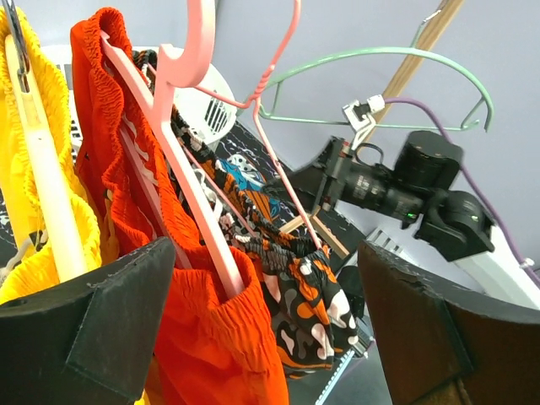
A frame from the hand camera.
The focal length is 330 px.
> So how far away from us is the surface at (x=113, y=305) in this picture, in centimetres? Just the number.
9
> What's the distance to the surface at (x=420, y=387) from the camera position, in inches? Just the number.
4
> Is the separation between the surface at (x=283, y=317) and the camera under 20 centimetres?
Nope.
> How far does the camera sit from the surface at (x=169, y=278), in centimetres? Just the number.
14
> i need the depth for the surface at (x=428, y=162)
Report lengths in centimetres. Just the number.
39
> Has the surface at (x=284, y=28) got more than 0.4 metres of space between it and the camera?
Yep.
